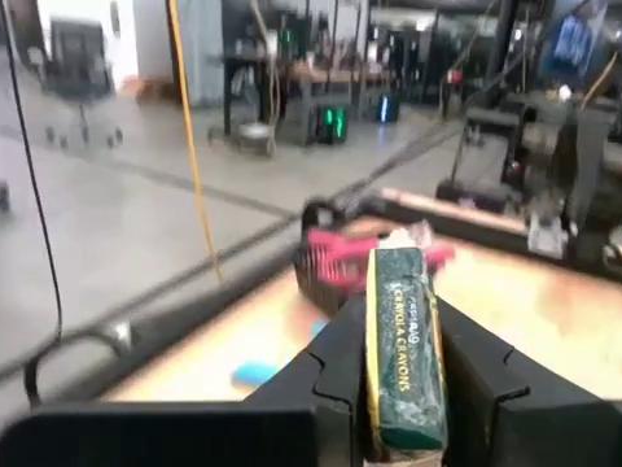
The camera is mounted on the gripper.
In terms of distance to the camera, which is greater: the spot at (x=244, y=321) or the Crayola crayon box near (x=401, y=350)?
a. the spot at (x=244, y=321)
b. the Crayola crayon box near (x=401, y=350)
a. the spot at (x=244, y=321)
Check whether the distance from the camera to the spot at (x=261, y=36) is below 780 centimetres.
a. Yes
b. No
a. Yes
Does the gap between the lens and the spot at (x=275, y=206) exceed 100 centimetres?
a. Yes
b. No
a. Yes
Quick one: depth of the spot at (x=257, y=151)?
a. 482 centimetres
b. 1031 centimetres
a. 482 centimetres
